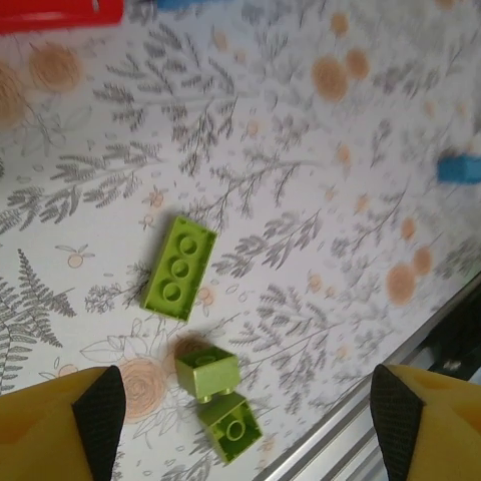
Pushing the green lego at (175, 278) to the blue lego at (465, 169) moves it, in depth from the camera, farther
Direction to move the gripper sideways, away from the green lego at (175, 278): right.
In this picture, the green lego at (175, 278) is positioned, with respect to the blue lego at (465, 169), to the left.
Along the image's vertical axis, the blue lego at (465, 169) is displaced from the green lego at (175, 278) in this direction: up.
